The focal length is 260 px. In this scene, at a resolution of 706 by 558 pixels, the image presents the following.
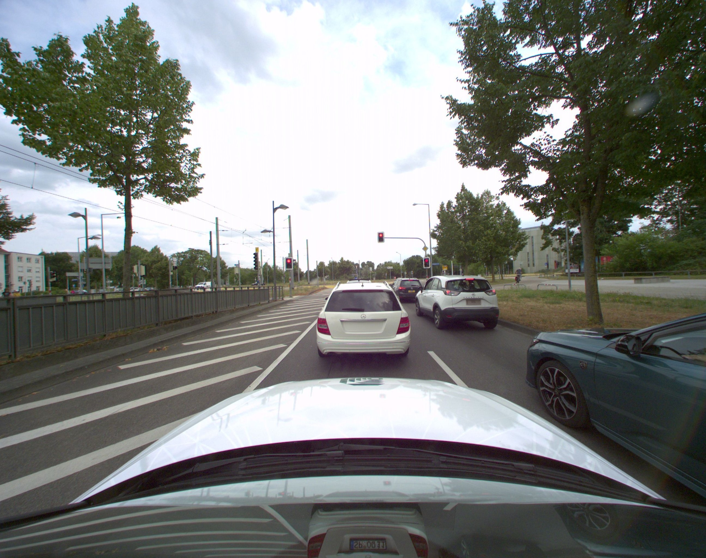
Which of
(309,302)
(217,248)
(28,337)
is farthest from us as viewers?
(217,248)

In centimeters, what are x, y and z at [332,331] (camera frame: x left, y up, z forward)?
(42, -89, 438)

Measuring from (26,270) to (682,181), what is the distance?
122614 millimetres

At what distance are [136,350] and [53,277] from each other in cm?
2738

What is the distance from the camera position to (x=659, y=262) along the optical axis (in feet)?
116

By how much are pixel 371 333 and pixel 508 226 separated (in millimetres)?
37737

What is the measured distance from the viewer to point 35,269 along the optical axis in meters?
77.8

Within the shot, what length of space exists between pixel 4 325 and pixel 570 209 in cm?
1170

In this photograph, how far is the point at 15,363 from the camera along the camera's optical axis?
3936 millimetres

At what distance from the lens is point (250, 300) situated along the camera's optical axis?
1278cm

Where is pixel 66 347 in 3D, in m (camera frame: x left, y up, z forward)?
(5.28, -1.25, 4.79)

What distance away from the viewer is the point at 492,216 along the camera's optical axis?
30214 mm

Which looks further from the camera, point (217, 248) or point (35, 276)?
point (35, 276)

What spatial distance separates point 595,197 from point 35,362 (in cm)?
1166

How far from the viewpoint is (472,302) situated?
735 centimetres

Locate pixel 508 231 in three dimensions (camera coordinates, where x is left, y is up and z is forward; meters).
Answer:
(-20.48, 6.17, 35.89)

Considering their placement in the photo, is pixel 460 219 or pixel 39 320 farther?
pixel 460 219

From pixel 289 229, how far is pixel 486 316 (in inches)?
1036

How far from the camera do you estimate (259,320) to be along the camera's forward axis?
9.79 m

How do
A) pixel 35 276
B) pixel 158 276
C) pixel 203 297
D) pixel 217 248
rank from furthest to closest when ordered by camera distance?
1. pixel 35 276
2. pixel 158 276
3. pixel 217 248
4. pixel 203 297

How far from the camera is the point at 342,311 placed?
4532mm

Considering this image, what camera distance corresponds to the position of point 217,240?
29949 mm
